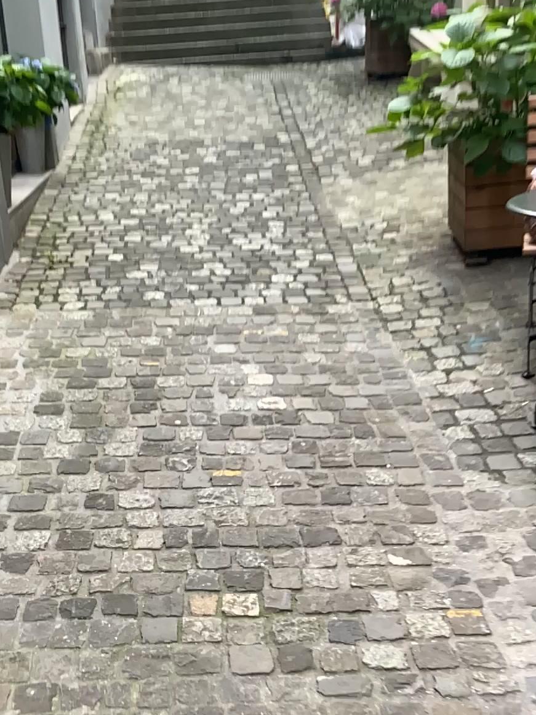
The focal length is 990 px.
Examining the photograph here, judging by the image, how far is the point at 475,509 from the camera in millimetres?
2706

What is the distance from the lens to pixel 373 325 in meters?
3.97

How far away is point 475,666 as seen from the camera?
2.11 metres

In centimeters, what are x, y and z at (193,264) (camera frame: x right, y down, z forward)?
(-35, -43, 467)

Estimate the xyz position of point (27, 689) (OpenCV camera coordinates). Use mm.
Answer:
(-505, 699, 2018)

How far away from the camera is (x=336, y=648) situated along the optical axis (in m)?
2.16

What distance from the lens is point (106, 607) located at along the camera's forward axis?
7.50 feet

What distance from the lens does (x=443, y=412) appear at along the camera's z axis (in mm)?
3251

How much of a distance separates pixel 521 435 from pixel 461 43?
1.77 m

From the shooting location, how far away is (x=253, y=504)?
2711mm

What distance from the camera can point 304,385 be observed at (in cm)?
346

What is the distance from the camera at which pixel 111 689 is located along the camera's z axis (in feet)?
6.65

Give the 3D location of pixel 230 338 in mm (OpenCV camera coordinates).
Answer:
(-145, -71, 3847)
